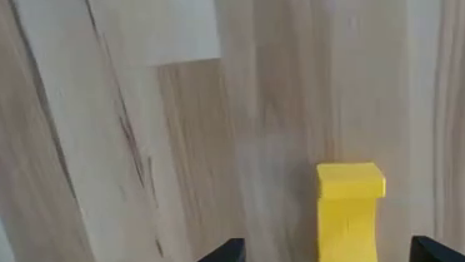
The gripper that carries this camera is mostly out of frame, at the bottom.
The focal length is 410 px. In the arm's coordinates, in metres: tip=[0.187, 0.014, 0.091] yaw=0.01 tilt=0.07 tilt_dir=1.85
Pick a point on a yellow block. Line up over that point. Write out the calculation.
Yellow block: at (351, 182)
Where the gripper would land: (319, 163)
Gap right in the picture ≈ 0.015 m
Gap up in the picture ≈ -0.005 m
Picture right, in the arm's axes = (cos(yaw), sin(yaw)) = (cos(0.01), sin(0.01)) = (1.000, 0.010)
Picture up, in the arm's axes = (-sin(yaw), cos(yaw)) = (-0.010, 1.000)
Move = gap right * picture right + gap up * picture up = 0.015 * (1.000, 0.010) + (-0.005) * (-0.010, 1.000) = (0.015, -0.005) m
Target = tip + move = (0.187, 0.014) + (0.015, -0.005) = (0.202, 0.009) m
Length of the move = sqrt(0.015^2 + (-0.005)^2) = 0.016 m
Lined up to begin with (within 0.02 m)? 0.016 < 0.02, so yes
